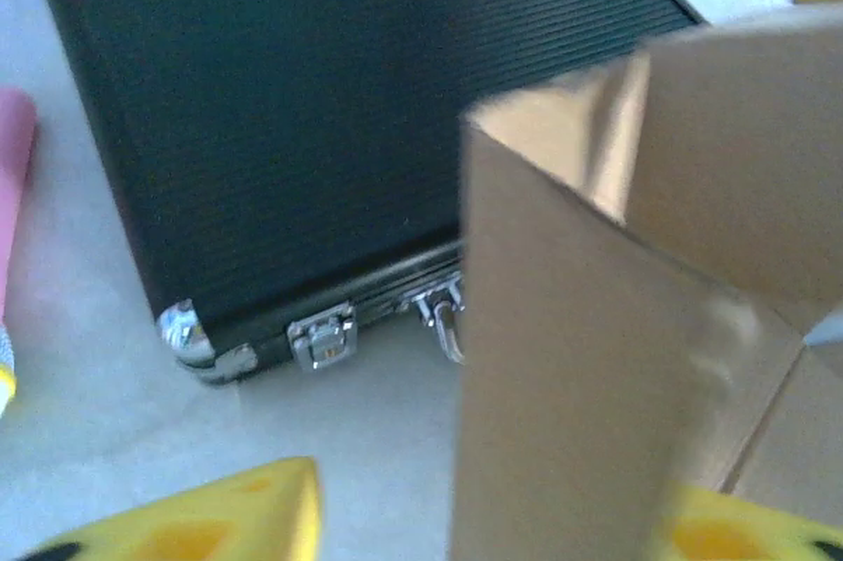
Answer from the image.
### To keep the pink microphone located at (25, 118) in view, which half of the photo should you cover, the right or left?
right

### Which direction, left or right, do you sweep the pink microphone located at (25, 118) to get it closer to the gripper, as the camera sees it?
right

### Which edge of the photo, right or left, is the case located at (275, 90) nearer to?
left

### If the camera panned right, would the case located at (275, 90)'s distance from the centre of the view grow?
yes

